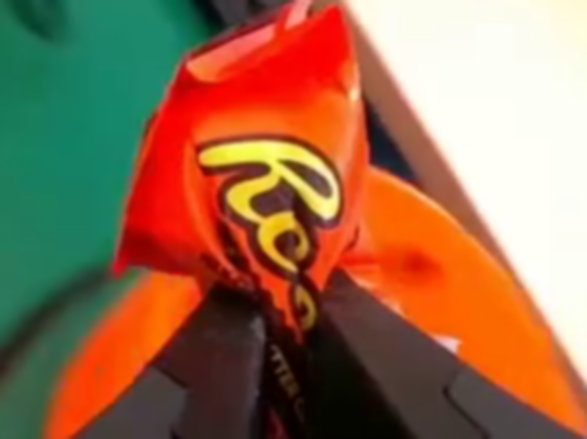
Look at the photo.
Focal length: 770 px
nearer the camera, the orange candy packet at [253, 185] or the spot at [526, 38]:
The orange candy packet at [253, 185]
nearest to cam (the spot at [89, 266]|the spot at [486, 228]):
The spot at [89, 266]
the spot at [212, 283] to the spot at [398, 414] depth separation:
3.0 cm
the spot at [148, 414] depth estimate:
6.6 cm
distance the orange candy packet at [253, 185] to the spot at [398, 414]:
4.0 cm
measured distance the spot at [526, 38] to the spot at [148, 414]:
64.9 cm
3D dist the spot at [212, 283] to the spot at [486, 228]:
43.3 cm
